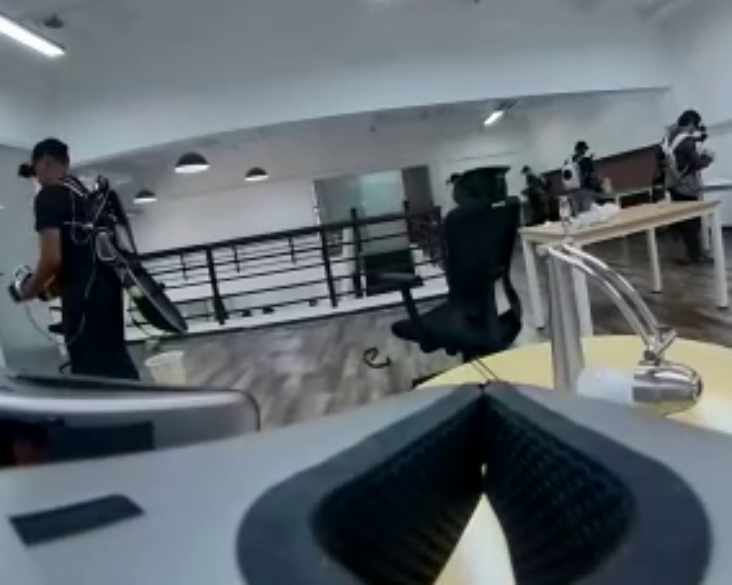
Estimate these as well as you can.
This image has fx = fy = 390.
How much is the distance from pixel [248, 336] to pixel [712, 338]? In feet, please. Answer in JSON.
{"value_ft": 13.2}

Camera-to-pixel [287, 124] range? In feet, please. Answer in JSON.
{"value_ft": 13.4}

Depth reading at pixel [248, 336]? In feet, please. Answer in JSON.
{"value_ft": 13.9}

Can you tell how far pixel [599, 45] is from the camera? In feet, please. Answer in JSON.
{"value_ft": 11.5}

From the camera's point of view, is pixel [271, 11] or pixel [712, 338] farther away? Answer in JSON.
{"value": "pixel [271, 11]"}

How far from the camera would you say pixel [300, 408] is? In feet, please. Answer in JSON.
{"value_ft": 7.8}

What's the depth to pixel [658, 37]? In feet, please. Answer in JSON.
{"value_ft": 11.0}

Distance between pixel [287, 124] and pixel [271, 11] please
In feet, please. Answer in JSON.
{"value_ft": 4.3}

